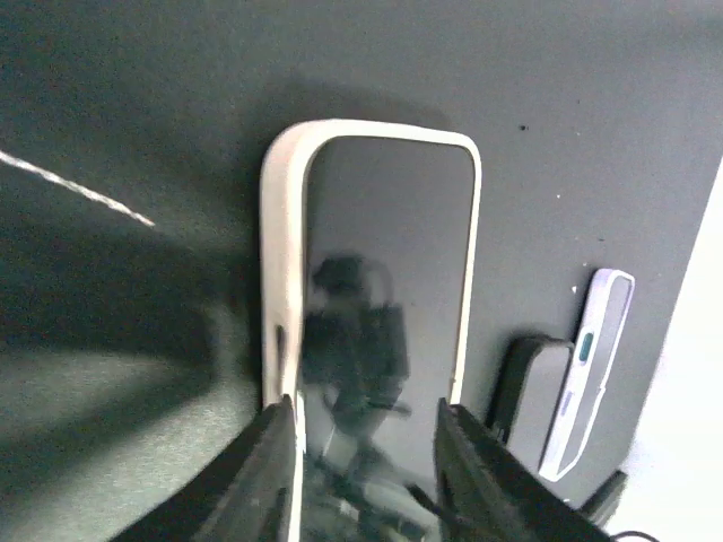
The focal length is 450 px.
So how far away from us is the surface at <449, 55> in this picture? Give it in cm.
Approximately 13.0 centimeters.

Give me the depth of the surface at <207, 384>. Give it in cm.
9.7 centimeters.

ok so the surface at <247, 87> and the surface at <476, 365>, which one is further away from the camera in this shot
The surface at <476, 365>.

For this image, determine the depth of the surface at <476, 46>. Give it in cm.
13.8 centimeters.

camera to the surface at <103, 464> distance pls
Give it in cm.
Somewhere near 8.4 centimeters.

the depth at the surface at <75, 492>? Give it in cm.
The camera is 8.2 centimeters from the surface at <75, 492>.

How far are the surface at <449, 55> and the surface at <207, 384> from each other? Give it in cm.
It comes to 11.1 centimeters.

